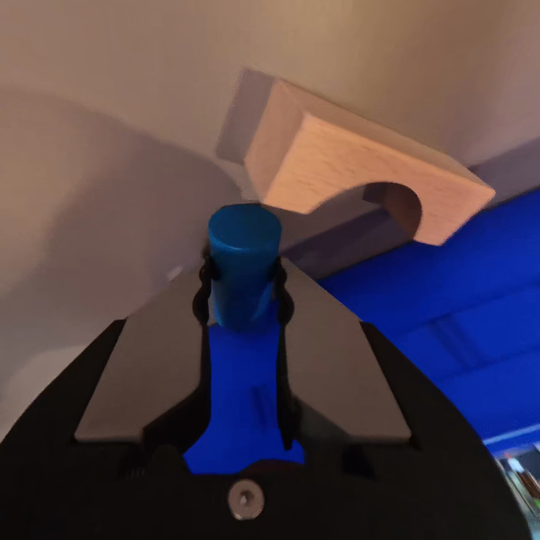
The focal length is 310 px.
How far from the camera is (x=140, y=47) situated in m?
0.087

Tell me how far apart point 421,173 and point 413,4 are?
0.160 feet

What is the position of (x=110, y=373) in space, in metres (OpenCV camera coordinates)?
(-0.040, 0.026, 0.072)

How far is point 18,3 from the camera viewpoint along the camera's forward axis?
0.074 m

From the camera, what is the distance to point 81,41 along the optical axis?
0.269 ft

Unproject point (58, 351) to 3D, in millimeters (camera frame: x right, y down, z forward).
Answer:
(-130, 50, 174)

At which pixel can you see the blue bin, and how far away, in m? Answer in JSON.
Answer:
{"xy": [471, 299], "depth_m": 0.151}

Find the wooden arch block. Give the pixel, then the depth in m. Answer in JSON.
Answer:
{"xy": [345, 165], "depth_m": 0.101}

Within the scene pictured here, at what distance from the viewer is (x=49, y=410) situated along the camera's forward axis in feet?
0.201

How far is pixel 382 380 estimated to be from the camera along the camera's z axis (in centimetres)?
7.6

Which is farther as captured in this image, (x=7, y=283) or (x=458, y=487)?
(x=7, y=283)

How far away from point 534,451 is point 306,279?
283.7cm

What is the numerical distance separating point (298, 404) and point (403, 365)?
3.1cm

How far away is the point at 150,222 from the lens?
5.06 inches

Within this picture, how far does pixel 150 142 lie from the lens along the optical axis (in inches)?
4.17

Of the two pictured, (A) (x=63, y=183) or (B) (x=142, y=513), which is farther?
(A) (x=63, y=183)

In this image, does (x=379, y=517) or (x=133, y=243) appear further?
(x=133, y=243)

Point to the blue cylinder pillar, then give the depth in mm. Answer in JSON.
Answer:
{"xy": [244, 260], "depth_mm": 120}

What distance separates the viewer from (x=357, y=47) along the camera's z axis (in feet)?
0.345

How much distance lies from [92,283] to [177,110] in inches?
3.63
